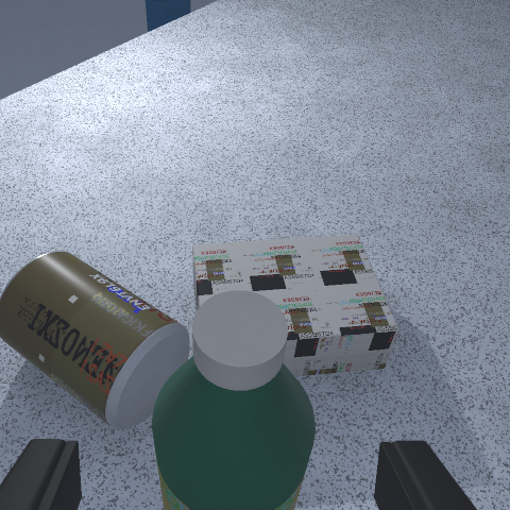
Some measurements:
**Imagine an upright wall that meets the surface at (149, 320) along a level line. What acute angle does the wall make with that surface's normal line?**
22 deg.

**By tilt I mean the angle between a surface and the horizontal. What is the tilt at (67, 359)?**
55 deg.

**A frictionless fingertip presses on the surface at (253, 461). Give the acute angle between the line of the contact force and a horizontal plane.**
26 deg.

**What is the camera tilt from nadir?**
45 deg.

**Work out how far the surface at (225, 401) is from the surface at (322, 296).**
206 mm.

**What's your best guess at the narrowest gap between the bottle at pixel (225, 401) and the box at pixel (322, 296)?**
64 mm.

